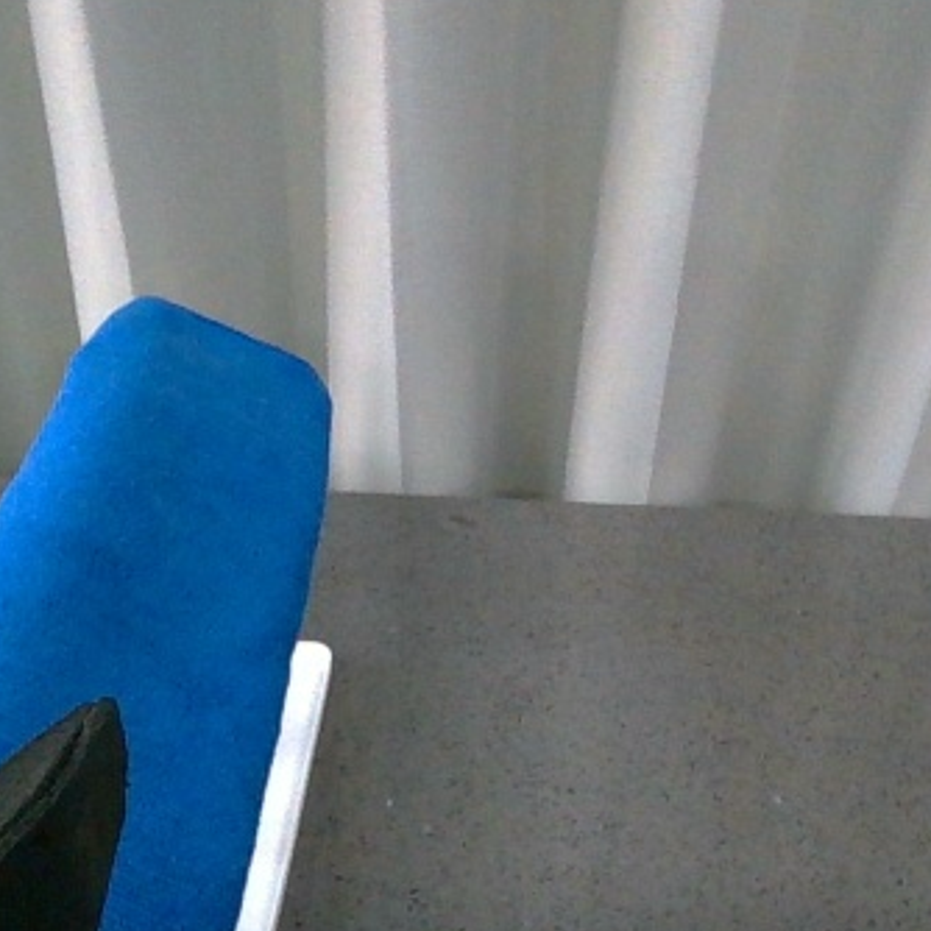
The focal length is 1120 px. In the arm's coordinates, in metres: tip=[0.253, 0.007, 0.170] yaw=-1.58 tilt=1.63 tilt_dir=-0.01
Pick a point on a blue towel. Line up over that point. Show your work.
Blue towel: at (104, 609)
Where the gripper would land: below the image
Gap right in the image ~ -0.110 m
Gap up in the image ~ 0.194 m
Image right, in the arm's axes = (cos(yaw), sin(yaw)) = (cos(-1.58), sin(-1.58)) = (-0.009, -1.000)
Image up, in the arm's axes = (-sin(yaw), cos(yaw)) = (1.000, -0.009)
Move = gap right * image right + gap up * image up = -0.110 * (-0.009, -1.000) + 0.194 * (1.000, -0.009) = (0.195, 0.108) m
Goal = tip + move = (0.253, 0.007) + (0.195, 0.108) = (0.448, 0.115) m
Length of the move = sqrt(0.195**2 + 0.108**2) = 0.223 m
Already lined up (within 0.02 m)? 0.223 >= 0.02, so no
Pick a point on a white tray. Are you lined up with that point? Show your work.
White tray: at (271, 893)
Where the gripper would land: below the image
Gap right in the image ~ -0.074 m
Gap up in the image ~ 0.229 m
Image right, in the arm's axes = (cos(yaw), sin(yaw)) = (cos(-1.58), sin(-1.58)) = (-0.009, -1.000)
Image up, in the arm's axes = (-sin(yaw), cos(yaw)) = (1.000, -0.009)
Move = gap right * image right + gap up * image up = -0.074 * (-0.009, -1.000) + 0.229 * (1.000, -0.009) = (0.230, 0.072) m
Goal = tip + move = (0.253, 0.007) + (0.230, 0.072) = (0.483, 0.079) m
Length of the move = sqrt(0.230**2 + 0.072**2) = 0.241 m
Lined up (within 0.02 m)? 0.241 >= 0.02, so no
